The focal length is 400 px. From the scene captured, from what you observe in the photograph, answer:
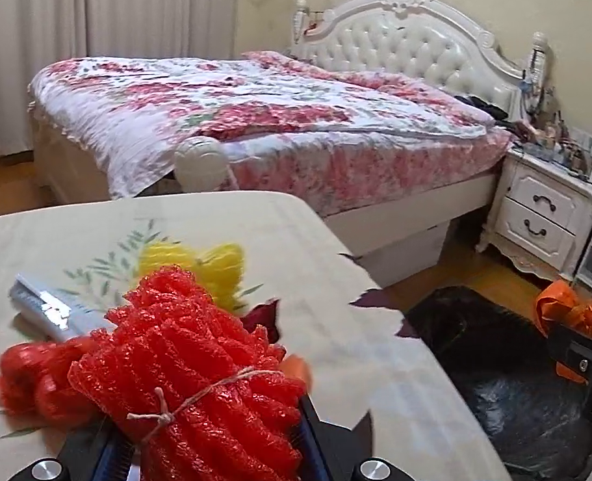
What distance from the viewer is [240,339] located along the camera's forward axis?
0.320 feet

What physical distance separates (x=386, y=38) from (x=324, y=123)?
1.84 m

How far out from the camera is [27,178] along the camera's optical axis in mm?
2096

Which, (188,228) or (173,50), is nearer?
(188,228)

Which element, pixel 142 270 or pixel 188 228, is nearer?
pixel 142 270

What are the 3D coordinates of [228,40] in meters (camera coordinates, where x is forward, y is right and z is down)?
(3.138, -0.496, -1.741)

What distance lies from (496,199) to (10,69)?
117.64 inches

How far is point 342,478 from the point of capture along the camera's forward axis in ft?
0.23

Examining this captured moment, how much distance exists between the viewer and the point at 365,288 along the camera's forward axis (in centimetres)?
33.8

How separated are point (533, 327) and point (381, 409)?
0.33 m

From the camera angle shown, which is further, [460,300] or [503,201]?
[503,201]

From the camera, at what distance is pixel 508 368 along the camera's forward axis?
17.86 inches

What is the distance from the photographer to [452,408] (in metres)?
0.24

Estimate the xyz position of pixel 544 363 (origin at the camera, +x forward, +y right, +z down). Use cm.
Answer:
(41.8, 32.2, 13.6)

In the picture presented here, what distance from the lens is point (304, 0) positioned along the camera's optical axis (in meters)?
2.78

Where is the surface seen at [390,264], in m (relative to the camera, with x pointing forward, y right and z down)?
(1.425, 0.342, 0.078)

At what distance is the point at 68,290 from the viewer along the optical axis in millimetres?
270

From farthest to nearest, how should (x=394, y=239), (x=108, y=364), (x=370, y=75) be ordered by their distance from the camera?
1. (x=370, y=75)
2. (x=394, y=239)
3. (x=108, y=364)

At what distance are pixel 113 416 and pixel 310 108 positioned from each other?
3.313 ft

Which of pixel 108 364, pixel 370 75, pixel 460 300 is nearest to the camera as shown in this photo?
pixel 108 364

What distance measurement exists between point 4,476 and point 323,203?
0.87 meters

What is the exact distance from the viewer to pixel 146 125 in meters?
0.73

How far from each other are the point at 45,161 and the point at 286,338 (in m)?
2.04
